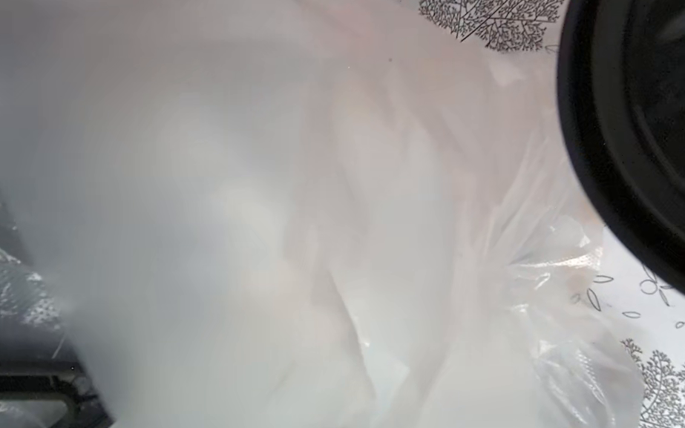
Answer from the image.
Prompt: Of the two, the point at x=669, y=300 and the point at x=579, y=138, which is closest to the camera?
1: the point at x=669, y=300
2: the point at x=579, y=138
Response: 2

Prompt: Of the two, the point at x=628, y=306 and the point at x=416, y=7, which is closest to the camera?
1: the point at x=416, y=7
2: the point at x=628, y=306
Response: 2

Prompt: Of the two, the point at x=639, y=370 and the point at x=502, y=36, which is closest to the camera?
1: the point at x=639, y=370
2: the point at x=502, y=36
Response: 1

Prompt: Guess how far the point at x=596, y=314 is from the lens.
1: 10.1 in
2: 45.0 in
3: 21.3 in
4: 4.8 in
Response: 1

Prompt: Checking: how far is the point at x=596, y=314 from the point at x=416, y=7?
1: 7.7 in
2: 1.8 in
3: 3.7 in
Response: 1

